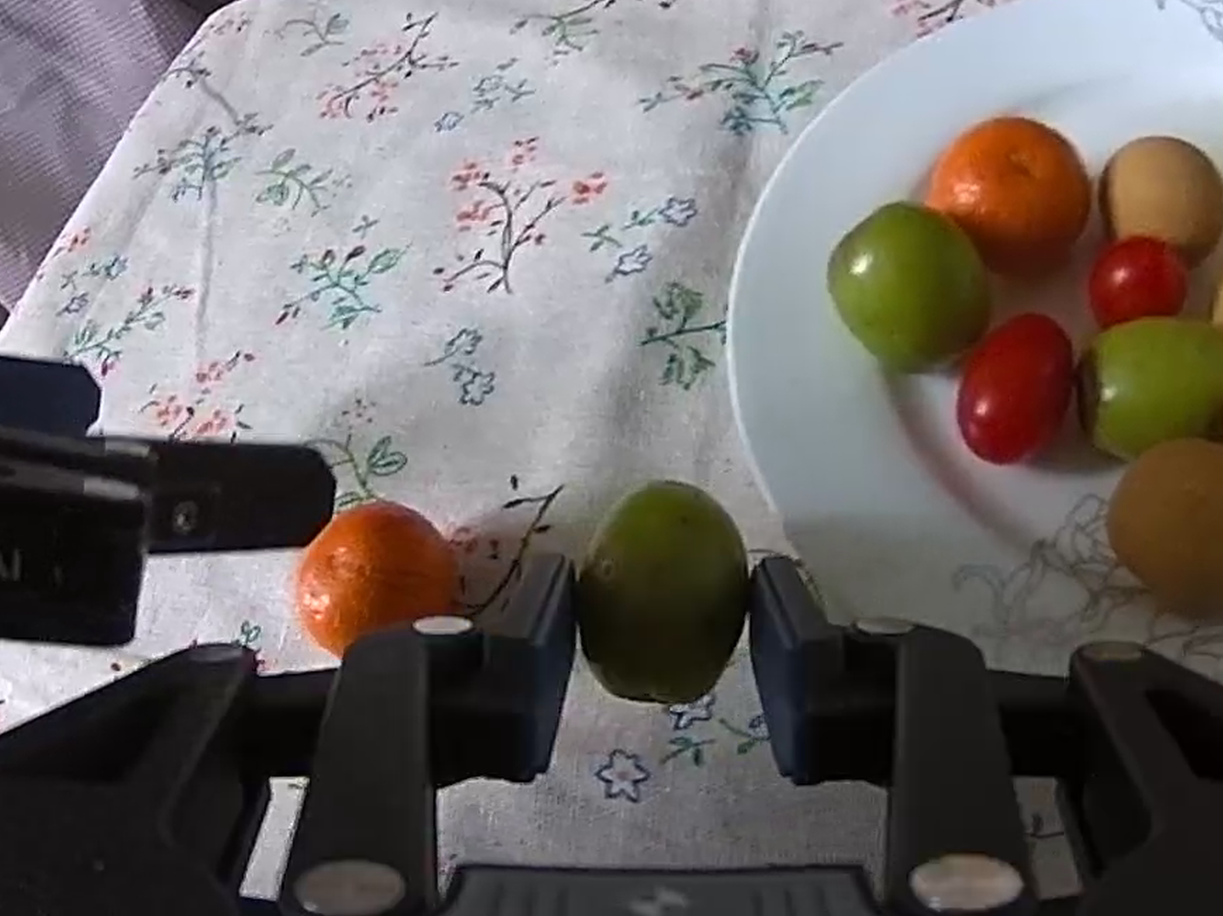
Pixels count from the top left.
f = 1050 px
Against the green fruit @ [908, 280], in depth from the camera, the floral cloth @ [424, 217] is farther.
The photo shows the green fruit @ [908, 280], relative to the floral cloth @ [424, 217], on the right.
